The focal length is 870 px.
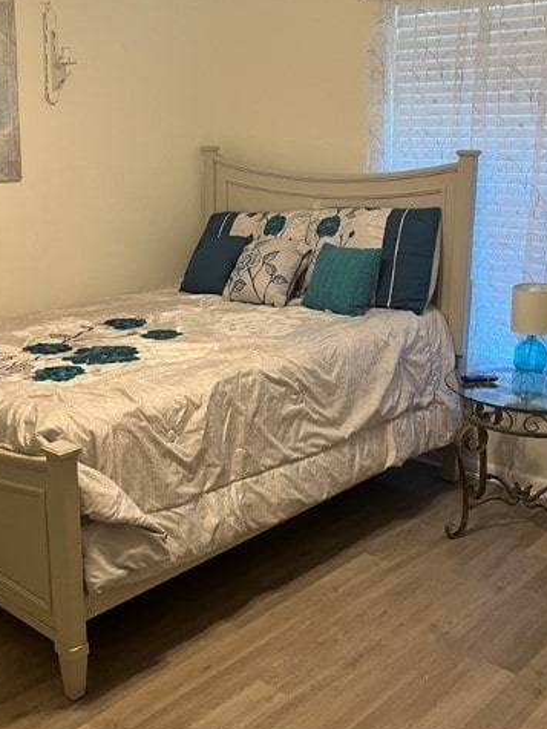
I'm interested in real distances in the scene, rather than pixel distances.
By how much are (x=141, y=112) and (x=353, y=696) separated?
2.85m

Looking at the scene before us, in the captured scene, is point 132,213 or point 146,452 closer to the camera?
point 146,452

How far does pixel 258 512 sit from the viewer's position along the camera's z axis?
2810 millimetres

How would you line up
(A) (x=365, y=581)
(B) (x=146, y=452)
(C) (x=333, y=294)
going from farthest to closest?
(C) (x=333, y=294) > (A) (x=365, y=581) > (B) (x=146, y=452)

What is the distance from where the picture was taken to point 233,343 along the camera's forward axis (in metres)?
3.06

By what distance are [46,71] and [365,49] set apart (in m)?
1.39

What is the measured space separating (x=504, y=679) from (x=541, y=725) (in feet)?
0.64

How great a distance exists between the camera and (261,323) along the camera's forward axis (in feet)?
11.0

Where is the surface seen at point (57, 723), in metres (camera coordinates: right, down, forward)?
(-0.56, 0.94, 2.25)

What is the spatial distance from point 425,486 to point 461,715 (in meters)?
1.55

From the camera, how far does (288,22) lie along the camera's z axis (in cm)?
409

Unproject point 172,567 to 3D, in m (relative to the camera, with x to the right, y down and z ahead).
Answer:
(-0.30, 0.60, 2.58)

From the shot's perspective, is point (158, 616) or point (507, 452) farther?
point (507, 452)

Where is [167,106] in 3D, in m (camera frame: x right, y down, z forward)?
(-0.52, -1.27, 4.25)

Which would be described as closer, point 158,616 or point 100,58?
point 158,616

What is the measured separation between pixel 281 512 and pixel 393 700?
2.40 ft

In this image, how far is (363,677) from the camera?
97.4 inches

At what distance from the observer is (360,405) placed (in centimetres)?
319

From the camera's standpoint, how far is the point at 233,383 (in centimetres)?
273

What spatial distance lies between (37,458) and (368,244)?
1.89m

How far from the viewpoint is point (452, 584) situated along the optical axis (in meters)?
2.99

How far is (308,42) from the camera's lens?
13.3 ft

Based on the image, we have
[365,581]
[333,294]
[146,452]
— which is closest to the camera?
[146,452]
